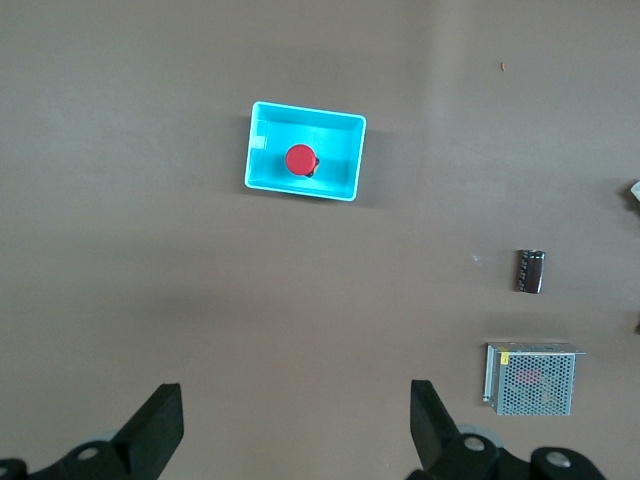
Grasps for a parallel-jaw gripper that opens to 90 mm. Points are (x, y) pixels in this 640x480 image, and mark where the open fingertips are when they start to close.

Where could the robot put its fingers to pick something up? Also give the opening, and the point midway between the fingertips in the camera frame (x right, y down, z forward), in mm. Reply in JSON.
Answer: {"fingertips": [[307, 129], [310, 101]], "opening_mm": 37, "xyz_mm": [-19, -171, 515]}

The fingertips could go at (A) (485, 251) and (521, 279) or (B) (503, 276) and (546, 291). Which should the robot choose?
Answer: B

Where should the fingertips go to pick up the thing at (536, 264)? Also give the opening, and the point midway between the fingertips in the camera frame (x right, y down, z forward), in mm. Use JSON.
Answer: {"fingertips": [[523, 297], [531, 242]], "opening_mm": 83, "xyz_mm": [304, 39, 573]}

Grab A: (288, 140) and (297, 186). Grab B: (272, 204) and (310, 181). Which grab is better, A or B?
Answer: A

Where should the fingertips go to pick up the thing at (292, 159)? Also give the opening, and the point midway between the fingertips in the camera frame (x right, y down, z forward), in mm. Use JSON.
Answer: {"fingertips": [[283, 174], [320, 148]], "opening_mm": 60, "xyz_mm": [-28, -109, 514]}

